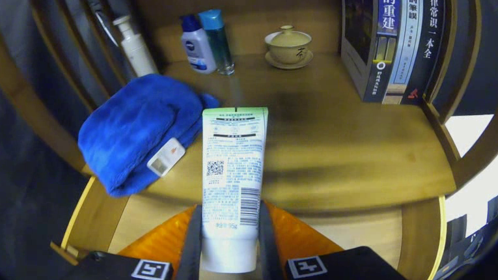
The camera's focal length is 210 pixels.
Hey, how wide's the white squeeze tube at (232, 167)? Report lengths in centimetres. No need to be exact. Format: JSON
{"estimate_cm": 3}
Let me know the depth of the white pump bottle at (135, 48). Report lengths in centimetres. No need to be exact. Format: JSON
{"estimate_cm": 36}
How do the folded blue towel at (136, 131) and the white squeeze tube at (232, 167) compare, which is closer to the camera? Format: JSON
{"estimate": "white squeeze tube"}
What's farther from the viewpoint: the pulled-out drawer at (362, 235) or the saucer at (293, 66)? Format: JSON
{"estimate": "saucer"}
